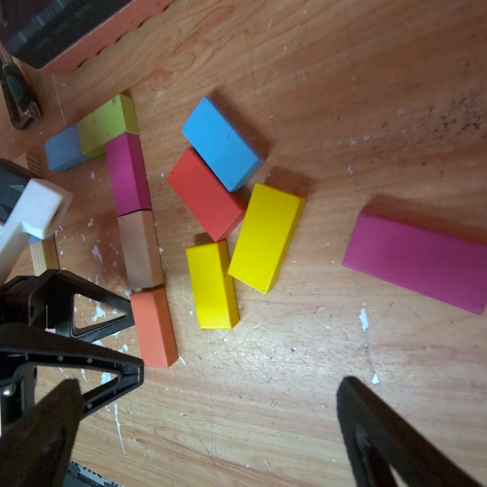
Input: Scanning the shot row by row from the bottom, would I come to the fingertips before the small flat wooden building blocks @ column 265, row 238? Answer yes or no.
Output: Yes.
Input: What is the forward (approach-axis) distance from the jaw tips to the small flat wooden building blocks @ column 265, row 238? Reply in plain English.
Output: Counting only the direction the gripper points, the small flat wooden building blocks @ column 265, row 238 is ahead of the jaw tips by 3.6 in.
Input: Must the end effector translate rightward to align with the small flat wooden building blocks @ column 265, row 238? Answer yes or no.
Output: Yes
